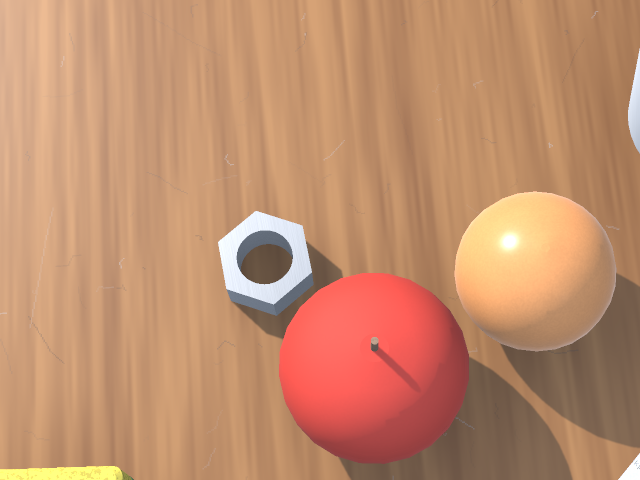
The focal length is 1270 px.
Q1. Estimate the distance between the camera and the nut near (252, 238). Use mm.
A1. Roughly 477 mm.

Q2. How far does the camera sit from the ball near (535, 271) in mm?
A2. Roughly 424 mm.

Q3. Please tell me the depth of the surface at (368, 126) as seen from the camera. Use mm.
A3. Roughly 502 mm.

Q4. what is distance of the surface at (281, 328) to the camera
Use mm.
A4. Roughly 478 mm.

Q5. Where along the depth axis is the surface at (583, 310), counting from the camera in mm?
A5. Roughly 430 mm.

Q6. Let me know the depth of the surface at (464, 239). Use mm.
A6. Roughly 448 mm.

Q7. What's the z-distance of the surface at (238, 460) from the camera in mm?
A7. Roughly 463 mm.

